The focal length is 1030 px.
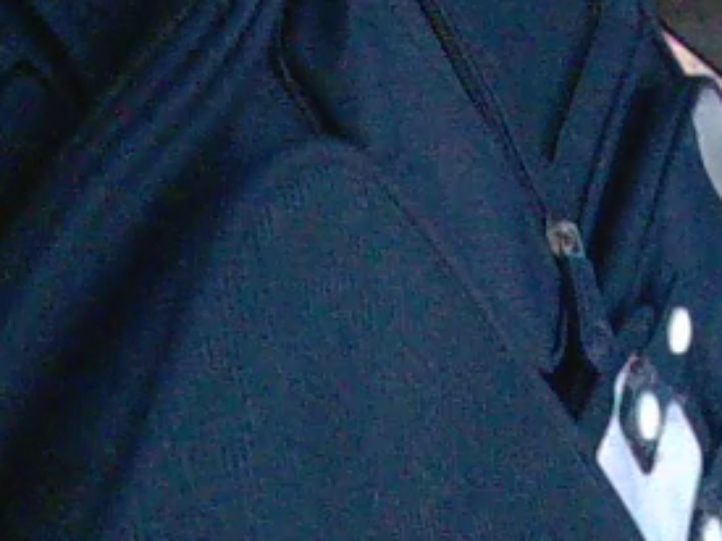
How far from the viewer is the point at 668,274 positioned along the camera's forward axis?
316 millimetres

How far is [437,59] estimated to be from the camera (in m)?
0.240

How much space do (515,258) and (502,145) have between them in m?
0.030

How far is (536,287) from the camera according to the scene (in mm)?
259

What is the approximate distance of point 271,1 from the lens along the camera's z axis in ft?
0.653

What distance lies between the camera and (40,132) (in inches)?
6.98

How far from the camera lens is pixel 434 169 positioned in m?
0.230

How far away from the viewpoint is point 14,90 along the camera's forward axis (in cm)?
17.5

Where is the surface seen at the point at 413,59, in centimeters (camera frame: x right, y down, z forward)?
(1.2, -4.7, 23.0)

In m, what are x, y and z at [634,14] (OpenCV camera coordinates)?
(0.088, -0.082, 0.335)

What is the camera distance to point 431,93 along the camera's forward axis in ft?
0.767

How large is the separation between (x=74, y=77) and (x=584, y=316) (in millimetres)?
145

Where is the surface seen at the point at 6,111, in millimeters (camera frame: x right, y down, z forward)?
(-60, -27, 173)

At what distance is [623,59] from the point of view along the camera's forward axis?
12.80 inches
